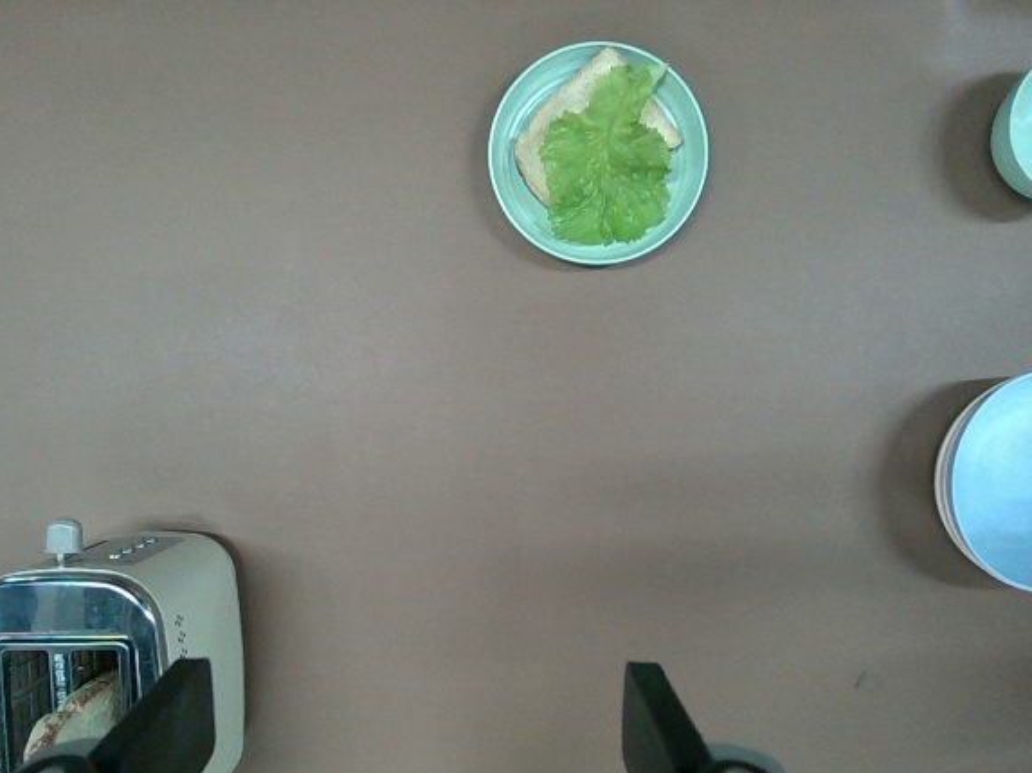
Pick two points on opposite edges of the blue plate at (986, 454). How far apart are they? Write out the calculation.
Physical size ≈ 15.6 cm
Edges: (984, 395), (984, 570)
Size in the image = 570 - 395 = 175 px
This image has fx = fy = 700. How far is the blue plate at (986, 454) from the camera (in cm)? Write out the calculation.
Distance from the camera = focal length × physical size / size in the image = 700 × 15.6 / 175 = 62.4 cm
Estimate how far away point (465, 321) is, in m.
0.66
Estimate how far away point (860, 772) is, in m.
0.68
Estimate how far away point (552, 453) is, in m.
0.66
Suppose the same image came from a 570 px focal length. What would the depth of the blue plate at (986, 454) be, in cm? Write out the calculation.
Distance from the camera = focal length × physical size / size in the image = 570 × 15.6 / 175 = 50.8 cm
